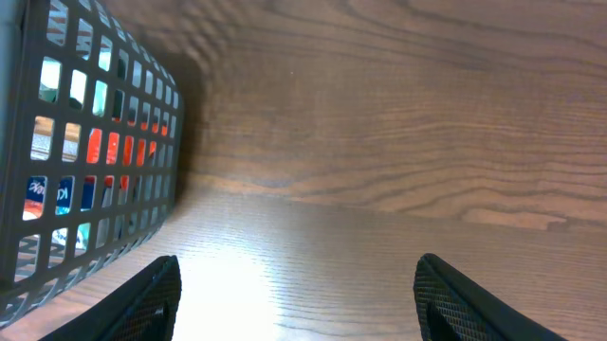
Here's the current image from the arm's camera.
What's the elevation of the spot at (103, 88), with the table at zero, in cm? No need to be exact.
Roughly 19 centimeters.
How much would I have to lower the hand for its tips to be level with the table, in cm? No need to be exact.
Roughly 31 centimeters.
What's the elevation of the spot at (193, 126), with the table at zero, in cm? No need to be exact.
Roughly 0 centimeters.
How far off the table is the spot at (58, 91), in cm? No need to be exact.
Roughly 23 centimeters.
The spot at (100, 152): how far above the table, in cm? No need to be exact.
Roughly 19 centimeters.
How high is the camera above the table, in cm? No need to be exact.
Roughly 41 centimeters.
